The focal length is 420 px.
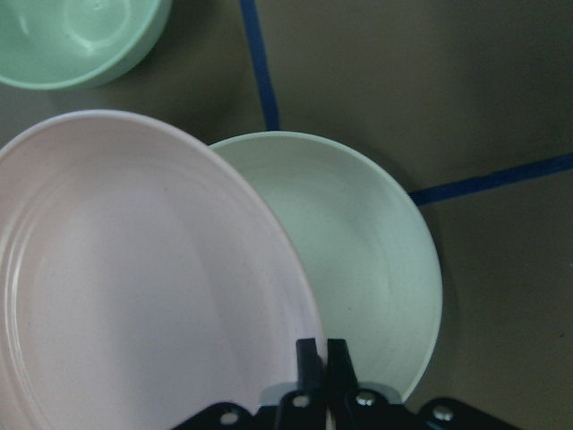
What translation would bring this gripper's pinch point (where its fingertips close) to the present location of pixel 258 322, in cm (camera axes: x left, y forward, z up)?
(2.5, 1.3, 1.4)

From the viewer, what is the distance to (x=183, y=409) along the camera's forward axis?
190mm

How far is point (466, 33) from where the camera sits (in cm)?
26.4

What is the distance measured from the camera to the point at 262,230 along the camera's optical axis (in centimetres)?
15.8

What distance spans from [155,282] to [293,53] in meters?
0.172

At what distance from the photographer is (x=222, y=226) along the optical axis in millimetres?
171

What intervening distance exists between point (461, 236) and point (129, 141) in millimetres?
208

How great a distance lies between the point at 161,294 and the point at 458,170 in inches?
7.73

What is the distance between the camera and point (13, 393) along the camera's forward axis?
210 mm

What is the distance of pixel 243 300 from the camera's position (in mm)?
175

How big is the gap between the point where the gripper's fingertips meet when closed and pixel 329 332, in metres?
0.113

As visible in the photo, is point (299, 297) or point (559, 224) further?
point (559, 224)

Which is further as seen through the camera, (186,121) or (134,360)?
(186,121)

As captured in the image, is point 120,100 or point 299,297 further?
point 120,100

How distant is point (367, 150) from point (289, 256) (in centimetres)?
14.5

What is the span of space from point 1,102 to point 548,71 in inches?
14.39

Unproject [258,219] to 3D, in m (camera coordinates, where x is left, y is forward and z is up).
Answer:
(0.012, 0.156, -0.001)

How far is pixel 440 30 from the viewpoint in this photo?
26.5 centimetres

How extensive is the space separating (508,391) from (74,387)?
262 mm

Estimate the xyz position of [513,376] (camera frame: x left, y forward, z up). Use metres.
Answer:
(-0.148, 0.272, -0.105)

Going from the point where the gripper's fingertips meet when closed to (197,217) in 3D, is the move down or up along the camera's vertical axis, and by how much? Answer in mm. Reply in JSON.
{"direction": "up", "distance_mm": 57}

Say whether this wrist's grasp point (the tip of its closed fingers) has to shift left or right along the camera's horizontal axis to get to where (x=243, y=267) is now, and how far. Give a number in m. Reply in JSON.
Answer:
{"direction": "left", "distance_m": 0.031}

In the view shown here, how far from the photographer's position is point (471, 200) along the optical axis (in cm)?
26.8

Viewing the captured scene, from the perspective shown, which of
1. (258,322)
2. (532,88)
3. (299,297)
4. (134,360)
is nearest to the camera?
(299,297)

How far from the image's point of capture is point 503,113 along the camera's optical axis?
0.265 metres

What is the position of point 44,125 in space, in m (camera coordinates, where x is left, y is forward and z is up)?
(0.100, 0.169, 0.037)

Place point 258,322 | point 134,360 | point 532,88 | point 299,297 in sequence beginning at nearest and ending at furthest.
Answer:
point 299,297
point 258,322
point 134,360
point 532,88
